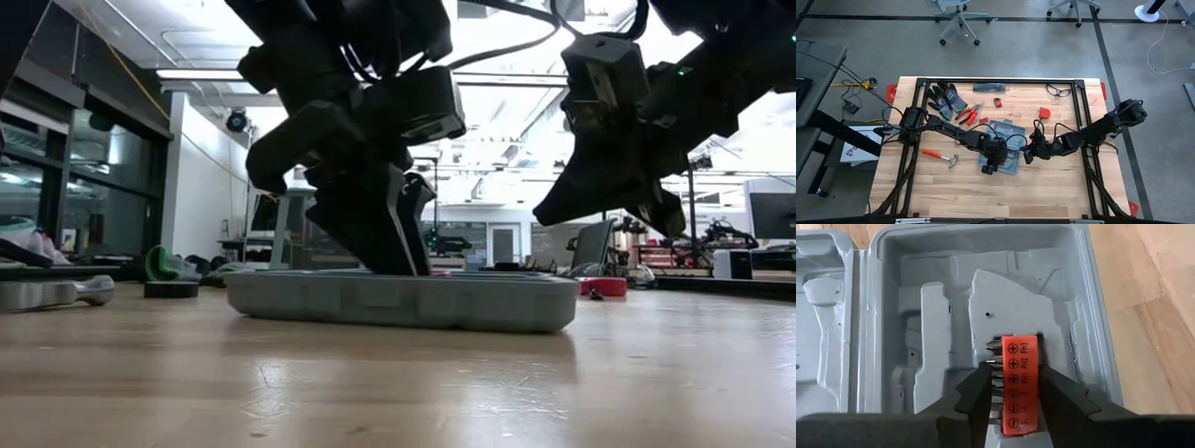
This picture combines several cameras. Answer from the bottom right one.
The distance from the fingertips to the red bit holder at 1019,380 is 1.8 cm.
